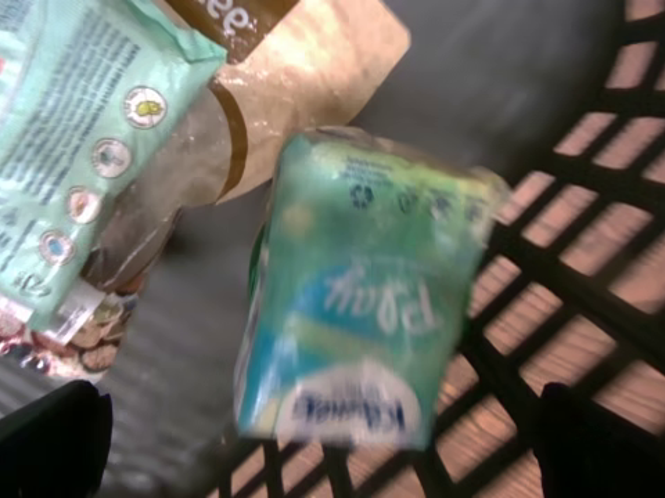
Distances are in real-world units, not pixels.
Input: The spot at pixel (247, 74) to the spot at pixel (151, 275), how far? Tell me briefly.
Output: It comes to 4.8 inches.
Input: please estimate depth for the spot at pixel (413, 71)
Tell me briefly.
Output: About 9.0 inches.
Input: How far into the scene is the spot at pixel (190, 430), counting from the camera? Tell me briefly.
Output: 11.0 inches or so.
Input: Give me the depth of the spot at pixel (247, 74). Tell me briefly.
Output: Estimated at 7.8 inches.
